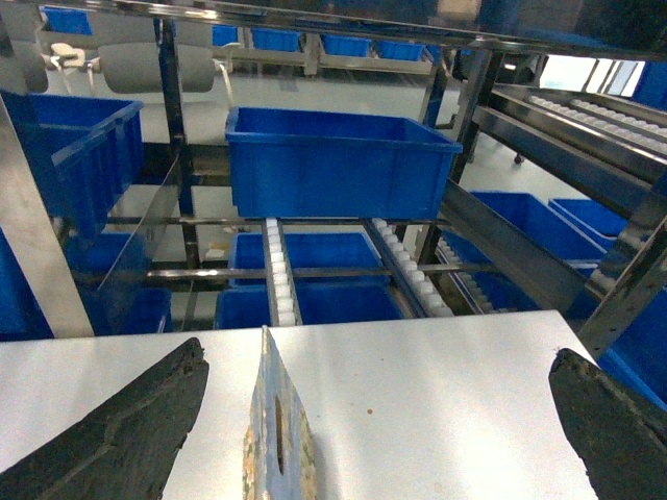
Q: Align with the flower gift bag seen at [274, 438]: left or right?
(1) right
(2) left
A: 2
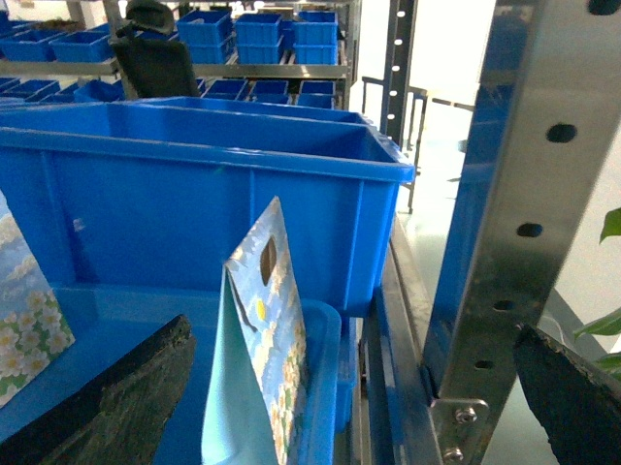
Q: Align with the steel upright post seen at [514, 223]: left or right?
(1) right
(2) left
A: 1
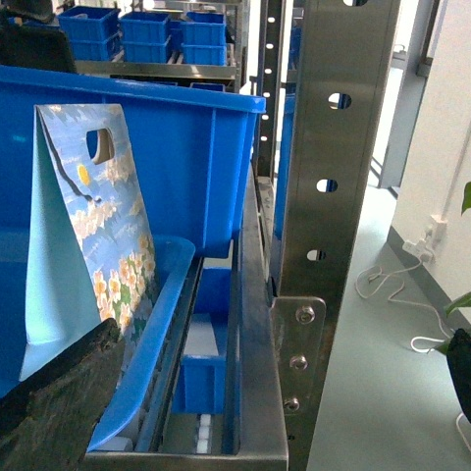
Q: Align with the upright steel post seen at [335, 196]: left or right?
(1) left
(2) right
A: 2
